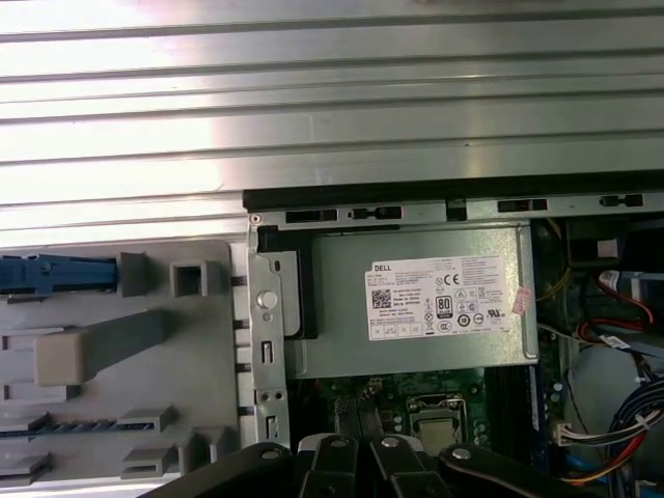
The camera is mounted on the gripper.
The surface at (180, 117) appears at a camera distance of 38.1 cm.
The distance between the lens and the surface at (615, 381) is 37.5 cm.
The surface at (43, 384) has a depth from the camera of 22.9 cm.
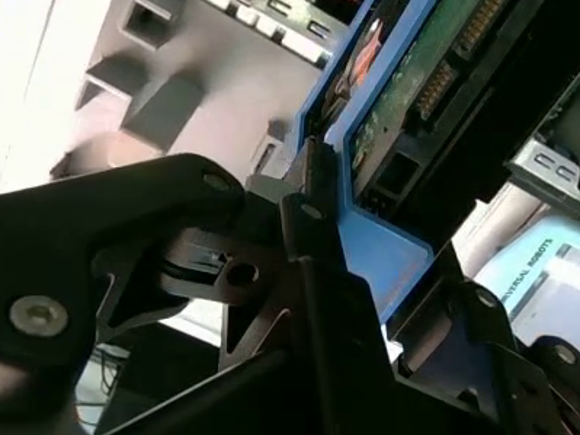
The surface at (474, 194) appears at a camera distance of 13.0 cm.
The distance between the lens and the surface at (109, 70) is 45.4 cm.
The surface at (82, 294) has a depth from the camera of 7.5 cm.
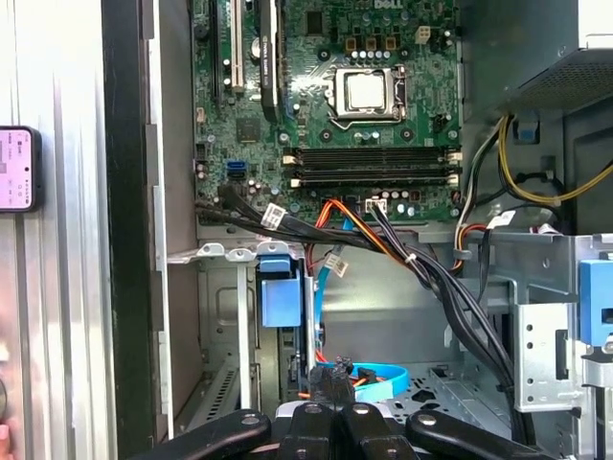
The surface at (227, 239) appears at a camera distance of 35.9 cm.
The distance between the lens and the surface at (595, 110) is 33.0 cm.
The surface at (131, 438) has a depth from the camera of 19.3 cm.
